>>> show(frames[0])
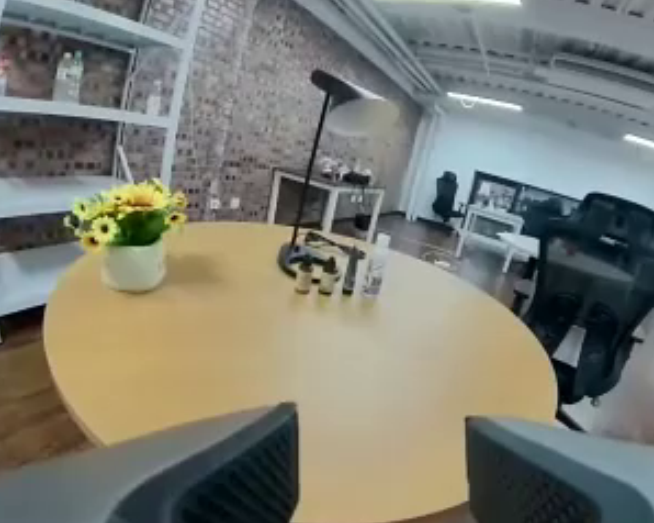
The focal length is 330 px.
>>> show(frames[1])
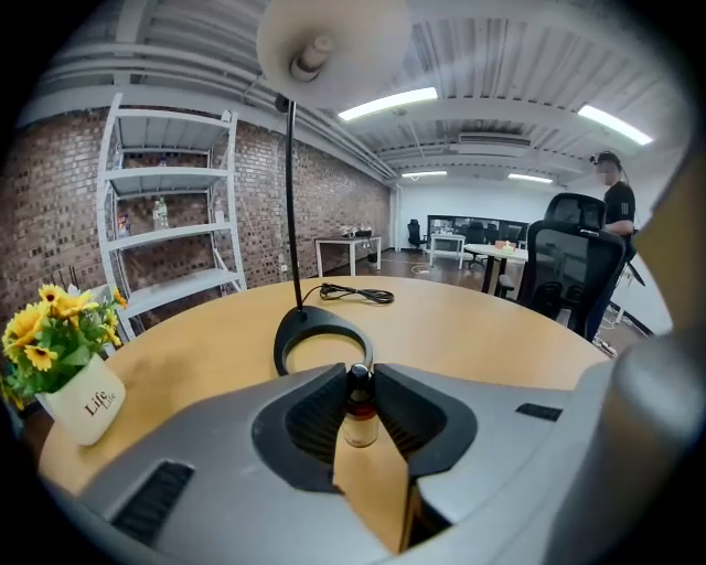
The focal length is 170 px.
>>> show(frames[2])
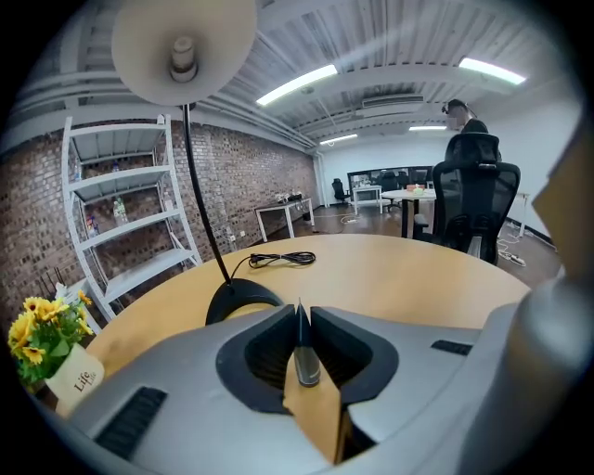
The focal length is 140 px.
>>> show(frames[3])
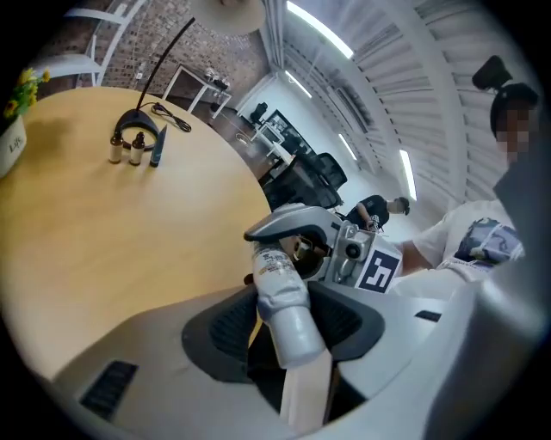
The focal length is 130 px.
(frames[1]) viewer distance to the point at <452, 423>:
0.05 metres
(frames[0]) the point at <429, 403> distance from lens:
0.43 metres
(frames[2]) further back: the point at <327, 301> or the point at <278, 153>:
the point at <278, 153>
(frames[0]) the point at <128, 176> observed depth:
1.98 metres
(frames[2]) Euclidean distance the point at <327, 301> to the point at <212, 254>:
2.23 metres
